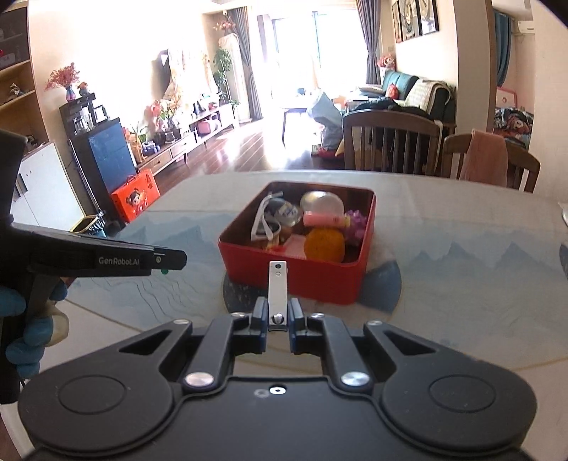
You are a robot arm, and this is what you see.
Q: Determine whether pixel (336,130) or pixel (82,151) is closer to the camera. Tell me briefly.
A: Pixel (82,151) is closest.
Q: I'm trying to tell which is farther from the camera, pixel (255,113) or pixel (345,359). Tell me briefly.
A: Farther: pixel (255,113)
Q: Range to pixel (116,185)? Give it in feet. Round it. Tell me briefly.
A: That's 6ft.
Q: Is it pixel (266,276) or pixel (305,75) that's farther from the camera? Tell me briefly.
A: Pixel (305,75), by depth.
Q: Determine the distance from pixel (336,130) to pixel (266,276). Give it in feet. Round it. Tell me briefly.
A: About 7ft.
